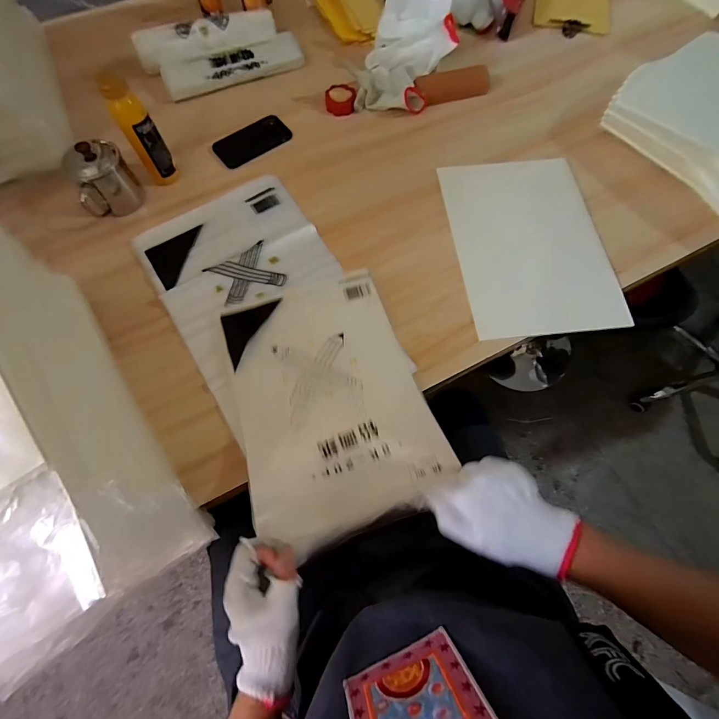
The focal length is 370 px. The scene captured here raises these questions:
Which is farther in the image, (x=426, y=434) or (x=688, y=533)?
(x=688, y=533)

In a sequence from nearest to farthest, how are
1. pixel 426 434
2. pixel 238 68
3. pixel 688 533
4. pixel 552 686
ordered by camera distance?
pixel 552 686
pixel 426 434
pixel 238 68
pixel 688 533

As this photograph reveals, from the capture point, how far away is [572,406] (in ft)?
4.32

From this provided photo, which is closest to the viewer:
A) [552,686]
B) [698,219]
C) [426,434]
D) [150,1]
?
[552,686]

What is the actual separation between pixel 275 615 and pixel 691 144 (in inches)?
36.53

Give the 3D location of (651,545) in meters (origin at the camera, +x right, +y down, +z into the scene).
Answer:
(0.958, 0.611, 1.205)

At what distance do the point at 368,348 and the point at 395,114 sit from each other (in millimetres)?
529

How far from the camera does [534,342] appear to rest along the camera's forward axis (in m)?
1.40

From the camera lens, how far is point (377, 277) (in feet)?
2.04

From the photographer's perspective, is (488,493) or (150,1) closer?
(488,493)

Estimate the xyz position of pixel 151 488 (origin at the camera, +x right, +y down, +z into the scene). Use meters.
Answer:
(-0.210, 0.131, 0.371)

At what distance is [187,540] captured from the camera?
397 mm

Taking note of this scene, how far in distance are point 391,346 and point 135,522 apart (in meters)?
0.38

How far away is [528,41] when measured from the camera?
827mm

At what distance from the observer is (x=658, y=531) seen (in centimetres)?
121.7

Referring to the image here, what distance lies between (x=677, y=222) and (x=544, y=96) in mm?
376

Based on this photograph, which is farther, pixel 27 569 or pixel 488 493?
pixel 488 493

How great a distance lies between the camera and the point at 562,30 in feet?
2.70

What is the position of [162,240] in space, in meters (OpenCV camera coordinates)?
(-0.347, -0.210, 0.647)

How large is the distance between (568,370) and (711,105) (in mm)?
983

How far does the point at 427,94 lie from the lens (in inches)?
29.29

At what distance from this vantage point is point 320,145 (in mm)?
725

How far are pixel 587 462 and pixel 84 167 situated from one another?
61.69 inches
